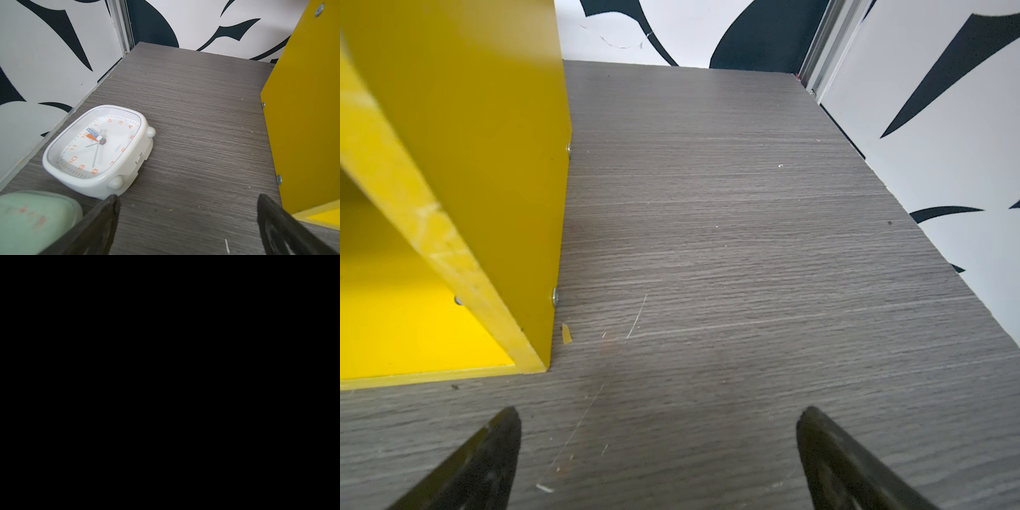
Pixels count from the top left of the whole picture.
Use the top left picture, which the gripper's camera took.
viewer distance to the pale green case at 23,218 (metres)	0.123
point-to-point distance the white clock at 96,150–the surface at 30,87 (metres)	0.193
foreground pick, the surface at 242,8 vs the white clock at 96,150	white clock at 96,150
